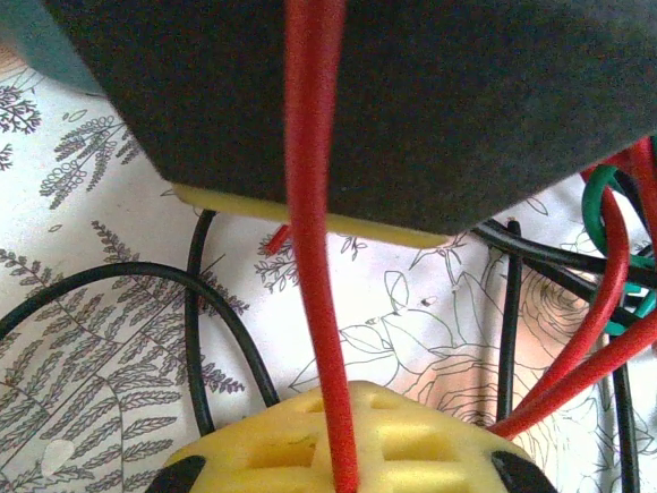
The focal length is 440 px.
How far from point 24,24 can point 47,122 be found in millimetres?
33

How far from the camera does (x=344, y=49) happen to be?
34 mm

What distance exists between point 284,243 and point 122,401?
5.3 cm

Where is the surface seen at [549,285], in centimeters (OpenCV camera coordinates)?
(5.8, 1.0, 11.4)

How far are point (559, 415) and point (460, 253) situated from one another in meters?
0.045

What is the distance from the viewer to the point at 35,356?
10.4 cm

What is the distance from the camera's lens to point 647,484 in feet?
0.309

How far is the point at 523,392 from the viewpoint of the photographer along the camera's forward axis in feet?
0.336

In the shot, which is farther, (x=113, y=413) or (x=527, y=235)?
(x=527, y=235)

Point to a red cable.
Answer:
(313,256)

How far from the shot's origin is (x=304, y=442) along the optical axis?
0.071 metres

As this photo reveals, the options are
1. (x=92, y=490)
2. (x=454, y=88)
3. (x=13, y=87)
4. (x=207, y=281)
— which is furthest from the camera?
(x=13, y=87)

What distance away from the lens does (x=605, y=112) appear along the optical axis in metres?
0.037

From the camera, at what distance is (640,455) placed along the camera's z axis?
0.317 ft

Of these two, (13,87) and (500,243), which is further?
(13,87)

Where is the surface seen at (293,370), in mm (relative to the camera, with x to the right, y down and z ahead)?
(-8, 29, 104)

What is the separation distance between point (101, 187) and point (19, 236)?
0.078 feet

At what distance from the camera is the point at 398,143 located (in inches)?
1.66
